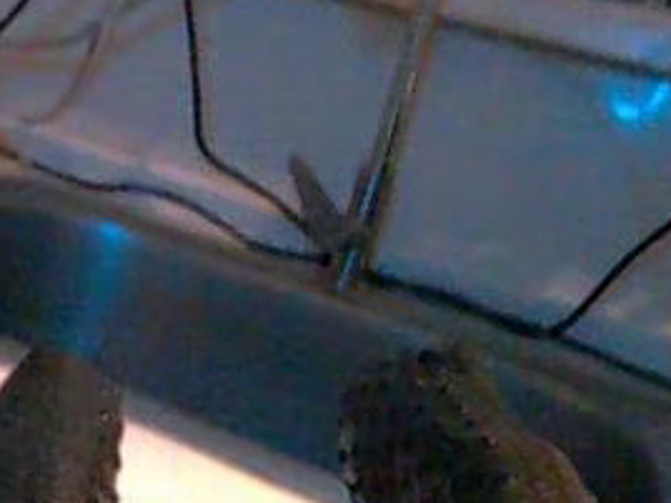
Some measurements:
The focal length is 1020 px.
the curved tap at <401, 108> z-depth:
736 mm.
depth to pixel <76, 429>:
82 mm.
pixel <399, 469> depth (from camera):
93 mm.
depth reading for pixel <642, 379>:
723 mm.
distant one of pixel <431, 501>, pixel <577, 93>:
Pixel <577, 93>.
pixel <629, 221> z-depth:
736 mm.
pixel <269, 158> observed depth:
800 mm.
